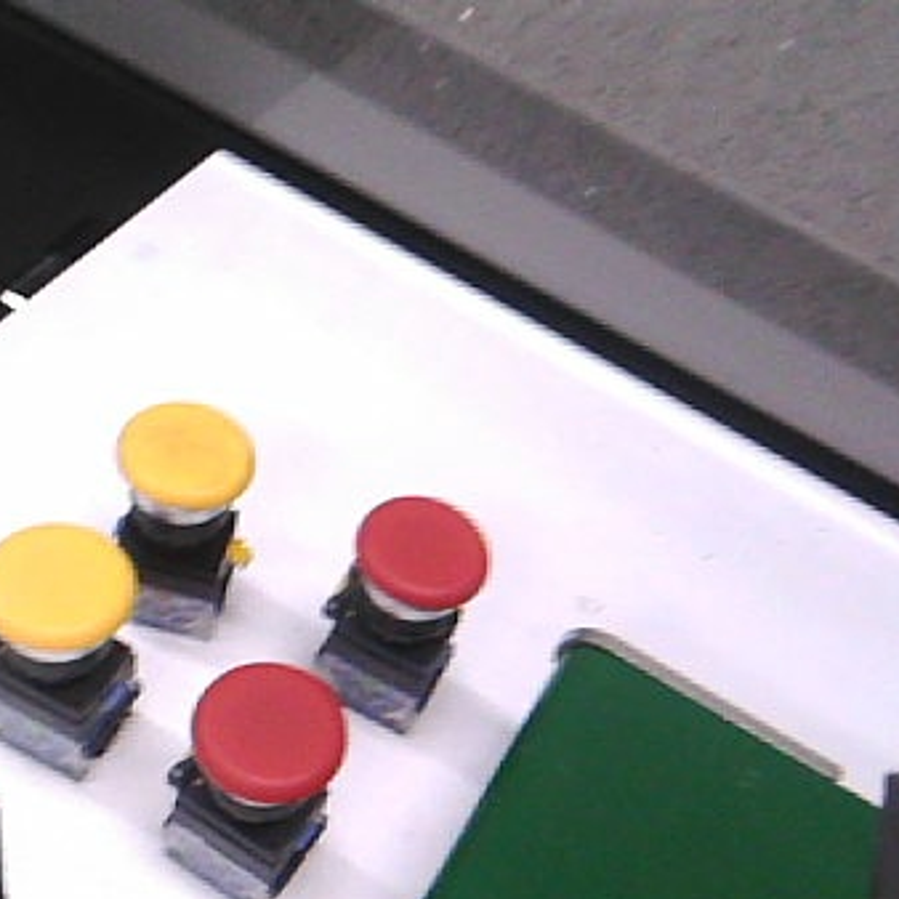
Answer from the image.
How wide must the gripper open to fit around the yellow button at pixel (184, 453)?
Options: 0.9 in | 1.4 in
1.4 in
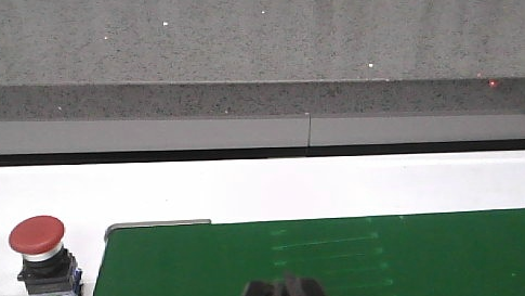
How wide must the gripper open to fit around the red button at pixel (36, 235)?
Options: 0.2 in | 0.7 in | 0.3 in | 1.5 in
1.5 in
